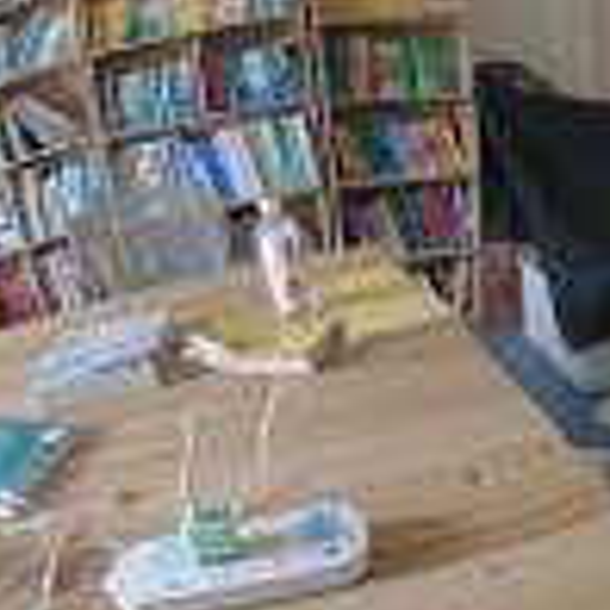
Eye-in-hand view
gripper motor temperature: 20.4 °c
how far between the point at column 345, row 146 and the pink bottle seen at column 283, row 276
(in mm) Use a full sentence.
Between the point at column 345, row 146 and the pink bottle seen at column 283, row 276, the distance is 1409mm.
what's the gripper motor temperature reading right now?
the gripper motor temperature is 20.4 °c.
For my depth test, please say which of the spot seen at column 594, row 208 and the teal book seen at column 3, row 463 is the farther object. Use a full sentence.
Between the spot seen at column 594, row 208 and the teal book seen at column 3, row 463, the more distant from the lens is the spot seen at column 594, row 208.
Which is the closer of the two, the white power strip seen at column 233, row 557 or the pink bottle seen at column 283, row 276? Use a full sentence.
Comparing how far the white power strip seen at column 233, row 557 and the pink bottle seen at column 283, row 276 are from the camera, the nearer is the white power strip.
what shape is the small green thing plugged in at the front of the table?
roughly a cube
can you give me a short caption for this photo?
a wooden table with books, a bottle and charging cables in front of full bookshelves.
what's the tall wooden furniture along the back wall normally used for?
storing books
